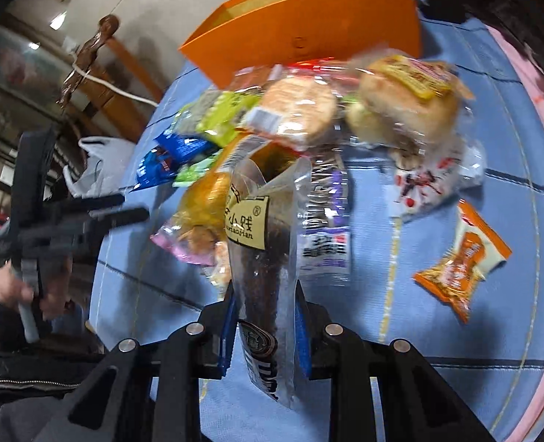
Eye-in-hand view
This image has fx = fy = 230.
Question: Report the depth value at the red-and-white packet @ [427, 184].
Answer: 145 millimetres

Question: Depth of the orange box @ [301, 33] from the viewer?
Answer: 214 millimetres

Question: How far does the camera sit from the wooden chair @ [130, 61]?
Answer: 402 millimetres

Question: Guess how far the spot at pixel [364, 313] is from the lens.
Answer: 157 millimetres

